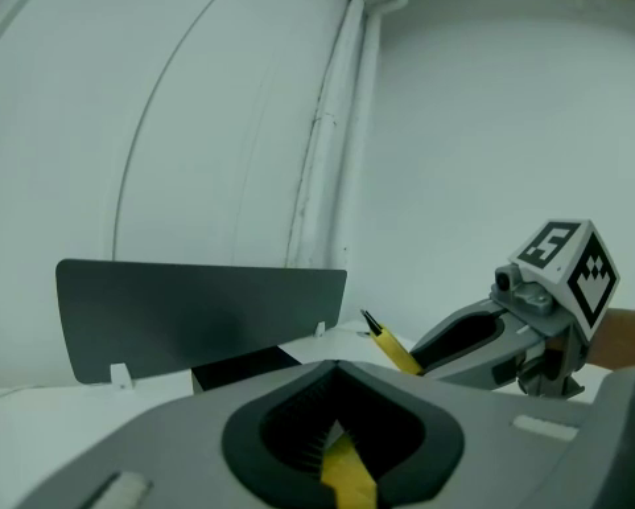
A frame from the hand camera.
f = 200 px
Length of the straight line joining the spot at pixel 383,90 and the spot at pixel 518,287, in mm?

1208

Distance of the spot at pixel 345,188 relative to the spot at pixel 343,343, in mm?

622

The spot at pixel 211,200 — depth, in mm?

493

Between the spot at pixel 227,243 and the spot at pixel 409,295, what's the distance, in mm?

717

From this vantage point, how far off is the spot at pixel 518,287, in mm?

125

